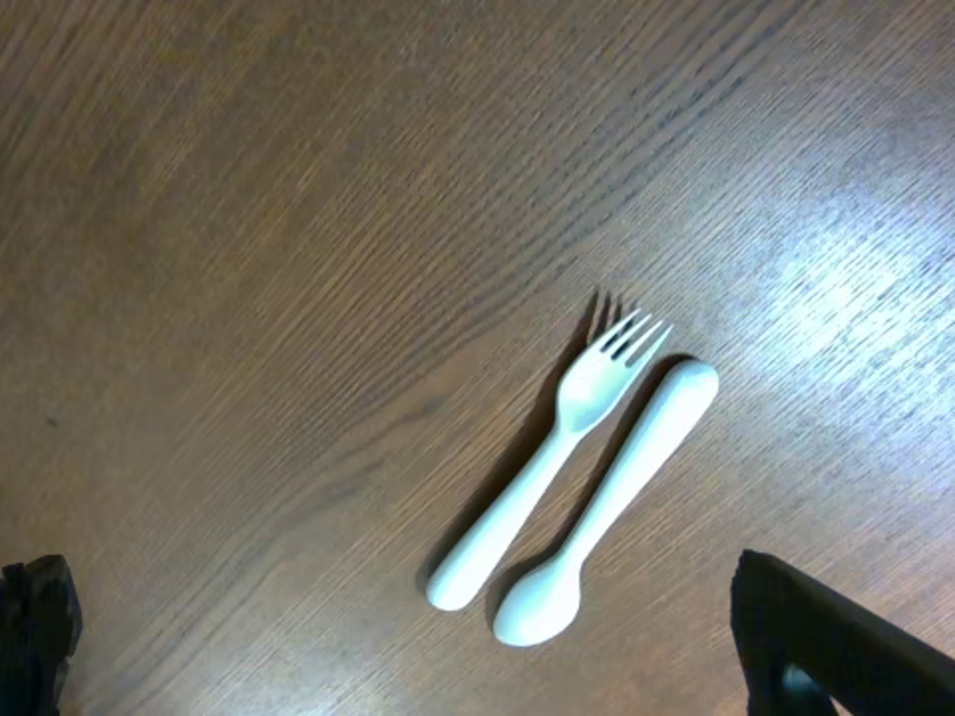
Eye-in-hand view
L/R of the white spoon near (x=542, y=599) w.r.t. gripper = right
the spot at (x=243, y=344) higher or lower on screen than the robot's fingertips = higher
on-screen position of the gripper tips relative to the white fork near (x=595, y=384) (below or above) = below
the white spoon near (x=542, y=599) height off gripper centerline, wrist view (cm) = down by 15.0
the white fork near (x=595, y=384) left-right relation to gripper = right
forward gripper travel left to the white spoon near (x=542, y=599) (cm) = 14.8
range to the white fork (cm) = 25.5
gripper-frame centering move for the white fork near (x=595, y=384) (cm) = right by 8.1, down by 4.5
